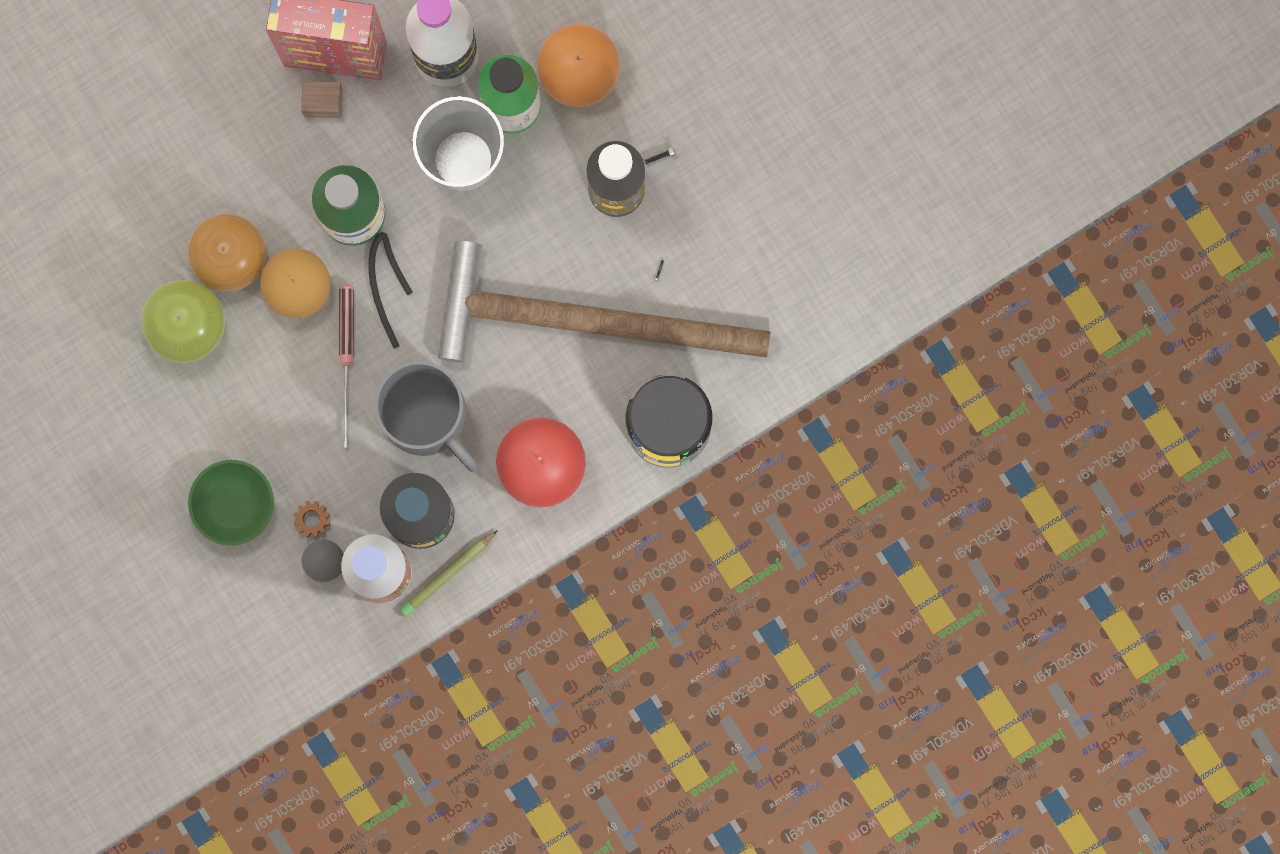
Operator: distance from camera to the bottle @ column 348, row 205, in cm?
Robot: 355
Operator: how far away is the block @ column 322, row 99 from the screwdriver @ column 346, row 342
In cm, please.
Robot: 23
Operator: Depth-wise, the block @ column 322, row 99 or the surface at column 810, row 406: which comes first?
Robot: block @ column 322, row 99
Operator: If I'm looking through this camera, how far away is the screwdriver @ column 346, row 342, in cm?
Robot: 367
